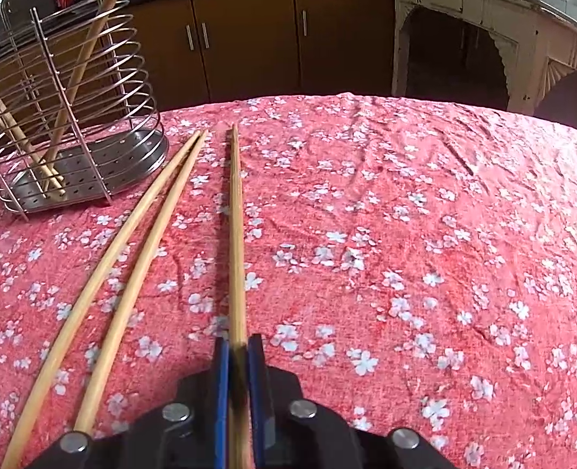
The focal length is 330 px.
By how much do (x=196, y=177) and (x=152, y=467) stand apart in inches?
7.38

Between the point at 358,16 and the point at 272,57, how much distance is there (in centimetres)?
40.0

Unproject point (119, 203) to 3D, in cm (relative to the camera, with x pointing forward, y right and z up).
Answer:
(19.6, -11.0, 2.2)

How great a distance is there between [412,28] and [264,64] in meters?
0.620

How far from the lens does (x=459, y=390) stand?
11.2cm

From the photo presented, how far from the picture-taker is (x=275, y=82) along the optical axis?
1.268 m

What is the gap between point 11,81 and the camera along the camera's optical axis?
93.6 centimetres

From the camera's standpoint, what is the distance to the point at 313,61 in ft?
4.014

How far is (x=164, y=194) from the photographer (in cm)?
20.0

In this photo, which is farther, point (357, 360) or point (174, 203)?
point (174, 203)

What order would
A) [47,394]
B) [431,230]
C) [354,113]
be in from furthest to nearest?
1. [354,113]
2. [431,230]
3. [47,394]

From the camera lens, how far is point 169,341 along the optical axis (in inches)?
5.06

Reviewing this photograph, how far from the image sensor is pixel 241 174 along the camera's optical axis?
21.5cm

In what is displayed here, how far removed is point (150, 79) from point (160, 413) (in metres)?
1.372

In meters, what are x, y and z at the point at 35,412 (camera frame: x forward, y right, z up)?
(0.095, -0.106, -0.075)

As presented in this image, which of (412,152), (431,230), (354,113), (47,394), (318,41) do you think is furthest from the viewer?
(318,41)

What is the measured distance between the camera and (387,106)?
0.993 feet

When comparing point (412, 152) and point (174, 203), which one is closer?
point (174, 203)

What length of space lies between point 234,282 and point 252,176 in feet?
0.288

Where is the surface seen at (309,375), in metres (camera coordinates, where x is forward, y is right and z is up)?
(0.120, 0.009, -0.054)

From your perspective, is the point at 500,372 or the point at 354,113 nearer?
the point at 500,372

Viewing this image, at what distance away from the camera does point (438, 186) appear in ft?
0.689

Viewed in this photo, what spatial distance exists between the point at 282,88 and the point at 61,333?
1343mm
